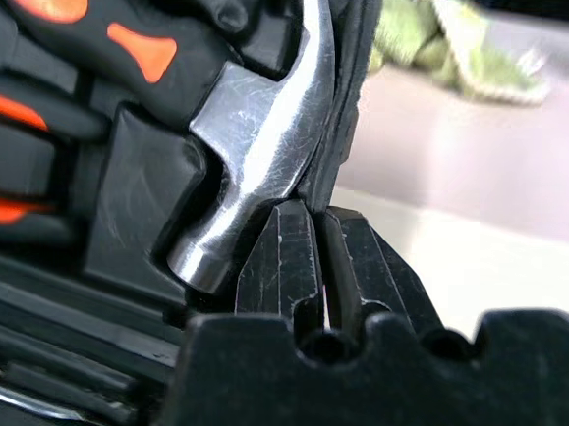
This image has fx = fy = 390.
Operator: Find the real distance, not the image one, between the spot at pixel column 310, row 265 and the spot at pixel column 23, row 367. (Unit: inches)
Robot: 4.3 inches
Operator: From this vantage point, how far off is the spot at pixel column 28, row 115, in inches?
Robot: 4.7 inches
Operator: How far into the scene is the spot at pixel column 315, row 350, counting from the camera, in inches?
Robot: 2.5 inches
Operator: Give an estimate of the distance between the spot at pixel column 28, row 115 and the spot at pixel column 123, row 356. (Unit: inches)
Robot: 3.1 inches
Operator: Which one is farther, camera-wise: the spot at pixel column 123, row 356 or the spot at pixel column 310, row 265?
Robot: the spot at pixel column 123, row 356
